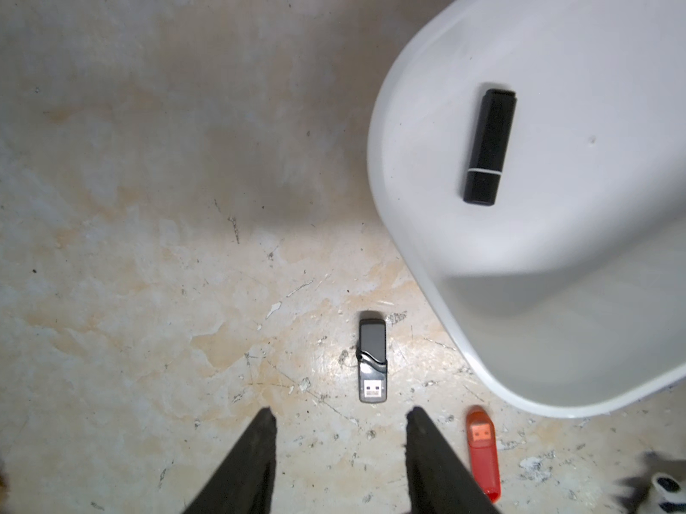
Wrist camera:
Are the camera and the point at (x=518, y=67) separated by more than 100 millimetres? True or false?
True
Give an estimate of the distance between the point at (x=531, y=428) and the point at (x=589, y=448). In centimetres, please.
4.2 centimetres
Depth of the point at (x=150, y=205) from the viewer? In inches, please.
7.4 inches
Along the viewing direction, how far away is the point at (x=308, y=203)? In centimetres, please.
18.1 centimetres
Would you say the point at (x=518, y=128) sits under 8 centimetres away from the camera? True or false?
False
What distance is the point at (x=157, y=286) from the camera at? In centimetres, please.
19.8 centimetres
